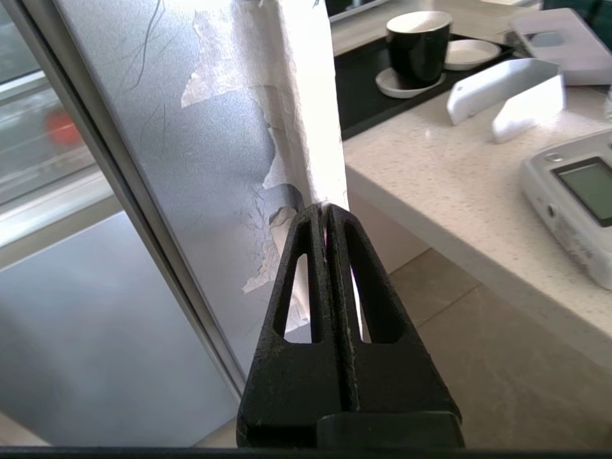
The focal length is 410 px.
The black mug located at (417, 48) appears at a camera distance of 61.2 cm.
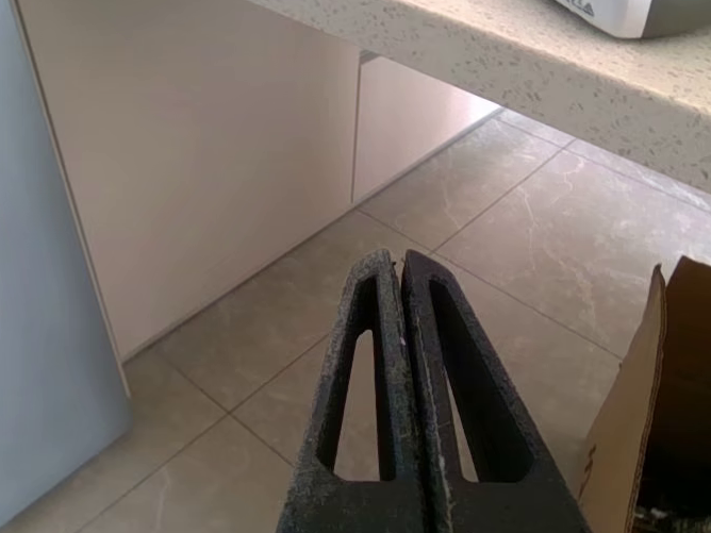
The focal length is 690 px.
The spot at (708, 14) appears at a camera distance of 38.0 cm.
